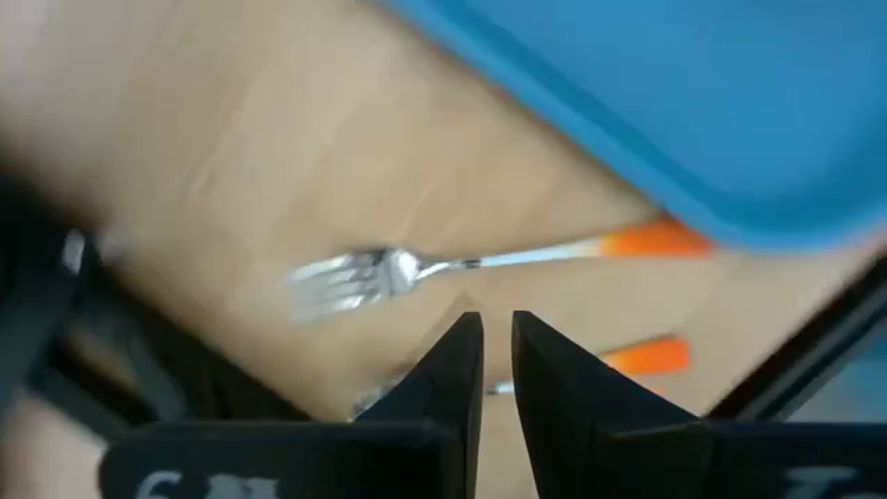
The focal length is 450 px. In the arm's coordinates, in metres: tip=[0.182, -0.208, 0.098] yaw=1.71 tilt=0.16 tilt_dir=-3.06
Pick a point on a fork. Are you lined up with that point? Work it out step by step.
Fork: pixel (415, 264)
Going straight down, the gripper lands at: (466, 246)
Error right in the image ≈ -0.026 m
Error up in the image ≈ -0.008 m
Image right, in the arm's axes = (cos(yaw), sin(yaw)) = (cos(1.71), sin(1.71)) = (-0.139, 0.990)
Image up, in the arm's axes = (-sin(yaw), cos(yaw)) = (-0.990, -0.139)
Move = error right · image right + error up · image up = -0.026 · (-0.139, 0.990) + (-0.008) · (-0.990, -0.139) = (0.012, -0.025) m
Goal = tip + move = (0.182, -0.208) + (0.012, -0.025) = (0.194, -0.233) m
Distance to move = √(0.012² + (-0.025)²) = 0.028 m
Lined up (within 0.02 m)? 0.028 ≥ 0.02, so no
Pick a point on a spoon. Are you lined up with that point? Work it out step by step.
Spoon: pixel (649, 356)
Going straight down, the gripper lands at: (466, 246)
Error right in the image ≈ 0.097 m
Error up in the image ≈ -0.059 m
Image right, in the arm's axes = (cos(yaw), sin(yaw)) = (cos(1.71), sin(1.71)) = (-0.139, 0.990)
Image up, in the arm's axes = (-sin(yaw), cos(yaw)) = (-0.990, -0.139)
Move = error right · image right + error up · image up = 0.097 · (-0.139, 0.990) + (-0.059) · (-0.990, -0.139) = (0.045, 0.104) m
Goal = tip + move = (0.182, -0.208) + (0.045, 0.104) = (0.227, -0.104) m
Distance to move = √(0.045² + 0.104²) = 0.113 m
Lined up (within 0.02 m)? 0.113 ≥ 0.02, so no
